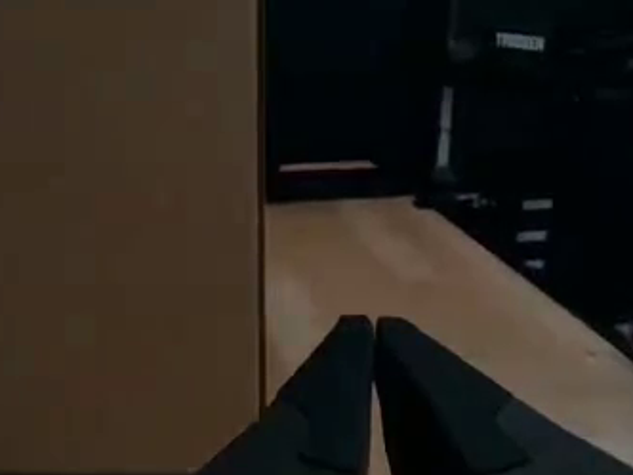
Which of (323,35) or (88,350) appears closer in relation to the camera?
(88,350)

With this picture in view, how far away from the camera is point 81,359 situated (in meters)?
0.225

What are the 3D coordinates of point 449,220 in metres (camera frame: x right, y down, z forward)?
(0.155, -0.020, 0.727)

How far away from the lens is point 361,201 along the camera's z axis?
0.769 m

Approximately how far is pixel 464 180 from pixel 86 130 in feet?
2.369

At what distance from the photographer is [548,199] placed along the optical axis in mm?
904

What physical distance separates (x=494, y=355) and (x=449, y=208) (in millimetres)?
355

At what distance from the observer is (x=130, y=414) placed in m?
0.239

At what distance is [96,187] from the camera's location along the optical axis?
0.207 metres

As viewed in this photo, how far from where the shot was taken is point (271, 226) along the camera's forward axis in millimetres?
678

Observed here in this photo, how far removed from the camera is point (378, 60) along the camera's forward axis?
0.944 meters

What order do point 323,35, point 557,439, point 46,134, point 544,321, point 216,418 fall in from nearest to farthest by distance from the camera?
point 557,439, point 46,134, point 216,418, point 544,321, point 323,35

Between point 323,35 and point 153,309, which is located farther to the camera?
point 323,35

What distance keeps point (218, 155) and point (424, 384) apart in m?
0.155

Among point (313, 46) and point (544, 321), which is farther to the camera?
point (313, 46)

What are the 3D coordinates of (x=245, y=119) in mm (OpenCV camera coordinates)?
(-25, -41, 215)

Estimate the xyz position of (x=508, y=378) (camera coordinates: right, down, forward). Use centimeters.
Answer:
(13.1, 9.6, 42.2)

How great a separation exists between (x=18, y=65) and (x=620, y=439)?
371 millimetres

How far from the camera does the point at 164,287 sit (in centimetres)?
22.7

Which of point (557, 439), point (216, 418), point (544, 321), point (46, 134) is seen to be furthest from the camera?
point (544, 321)

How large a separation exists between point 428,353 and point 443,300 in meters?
0.452

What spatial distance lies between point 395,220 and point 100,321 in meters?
0.519

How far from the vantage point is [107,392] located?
0.764 feet
